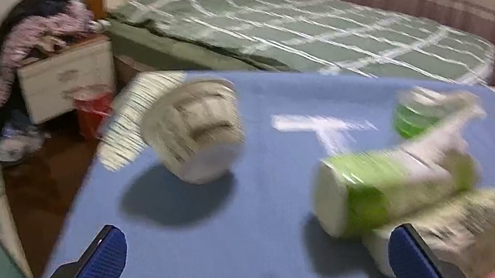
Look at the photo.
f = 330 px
As the crow flies, the white paper cup at (193, 125) to the blue cloth at (219, 256) is 9.5 centimeters.
The white paper cup is approximately 7.6 centimeters in width.
Relative to the camera, the white paper cup sits at a depth of 23.3 centimeters.
From the lens, the blue cloth is about 21.1 centimeters away.
